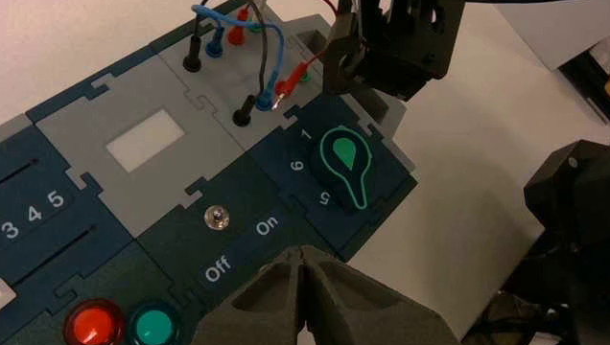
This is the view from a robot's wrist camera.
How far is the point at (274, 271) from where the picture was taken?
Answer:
Close to 112 millimetres.
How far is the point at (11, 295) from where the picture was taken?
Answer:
Close to 213 millimetres.
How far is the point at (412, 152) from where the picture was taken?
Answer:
Close to 475 millimetres.
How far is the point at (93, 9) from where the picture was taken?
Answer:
Close to 392 millimetres.
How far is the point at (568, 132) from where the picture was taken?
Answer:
Close to 591 millimetres.
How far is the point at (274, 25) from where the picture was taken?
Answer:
Close to 352 millimetres.
